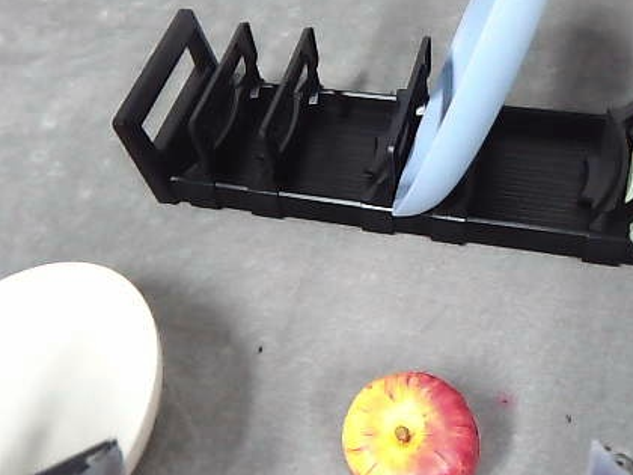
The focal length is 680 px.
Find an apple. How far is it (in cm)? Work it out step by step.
Position in the image: (412, 444)
Edge pixels: (347, 463), (474, 421)
Size in the image = sqrt((474 - 347)**2 + (463 - 421)**2) = 134 px
Real size ~ 6.7 cm
Distance = focal length * real size / size in the image = 680 * 6.7 / 134 = 34.0 cm
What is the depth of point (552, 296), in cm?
43.5
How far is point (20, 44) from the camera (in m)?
0.62
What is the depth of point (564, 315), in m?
0.43
